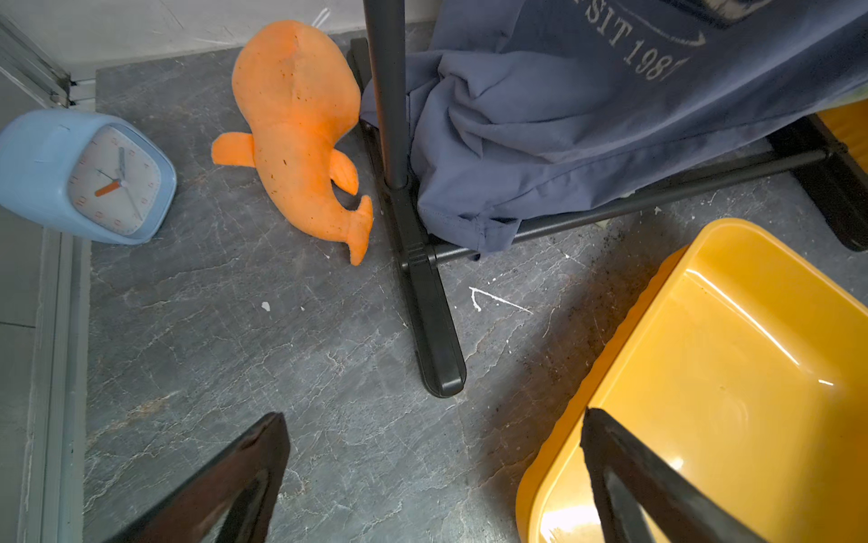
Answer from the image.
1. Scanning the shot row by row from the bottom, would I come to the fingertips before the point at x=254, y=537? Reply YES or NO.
NO.
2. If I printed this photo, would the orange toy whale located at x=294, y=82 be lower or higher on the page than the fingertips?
The orange toy whale located at x=294, y=82 is higher in the photo.
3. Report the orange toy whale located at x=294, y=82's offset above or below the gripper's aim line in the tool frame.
Shift 3.9 in up.
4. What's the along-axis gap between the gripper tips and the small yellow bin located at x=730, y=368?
Roughly 6.5 in.
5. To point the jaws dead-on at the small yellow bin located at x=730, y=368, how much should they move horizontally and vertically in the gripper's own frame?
It's 11.9 in right and 5.6 in down.
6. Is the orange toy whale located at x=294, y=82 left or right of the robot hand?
Left for the orange toy whale located at x=294, y=82.
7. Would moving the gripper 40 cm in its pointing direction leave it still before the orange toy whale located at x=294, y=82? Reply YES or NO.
NO
